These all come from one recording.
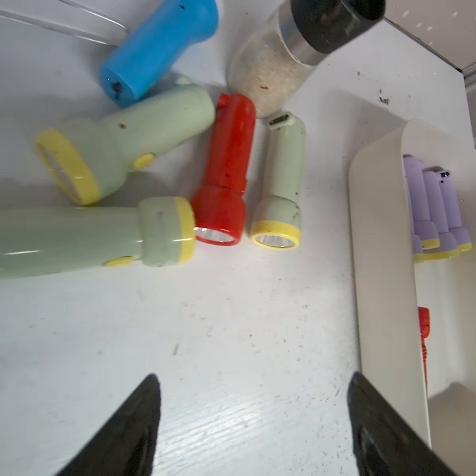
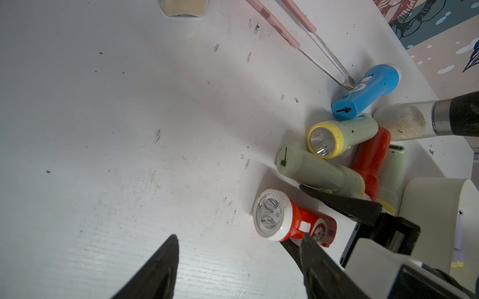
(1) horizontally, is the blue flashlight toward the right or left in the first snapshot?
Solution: left
